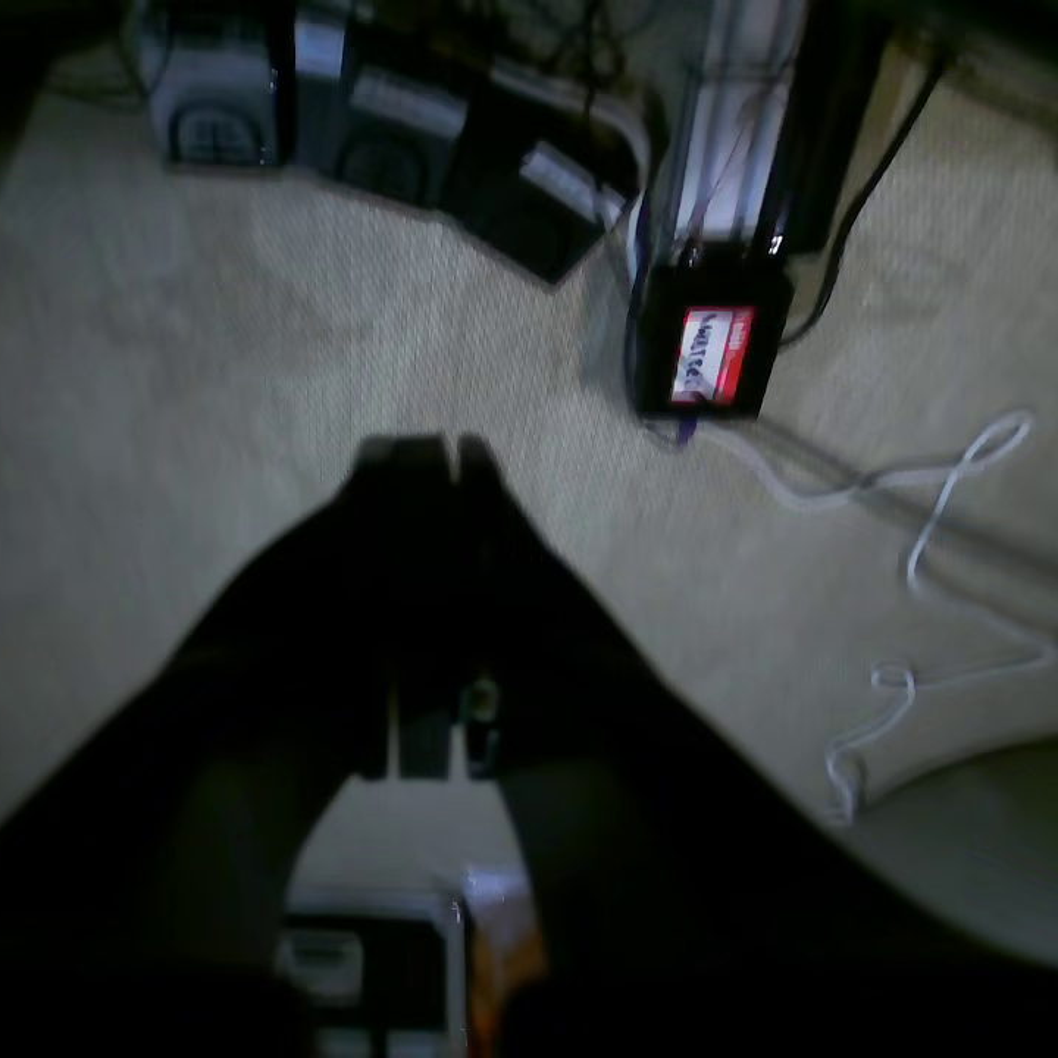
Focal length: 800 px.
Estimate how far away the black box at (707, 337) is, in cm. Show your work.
True size ≈ 10.6 cm
Edges: (635, 337), (778, 337)
Apparent size = 778 - 635 = 143 px
Distance = focal length * true size / apparent size = 800 * 10.6 / 143 = 59.3 cm
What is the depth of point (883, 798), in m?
1.143
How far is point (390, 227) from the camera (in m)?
0.616
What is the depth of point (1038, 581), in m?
0.869
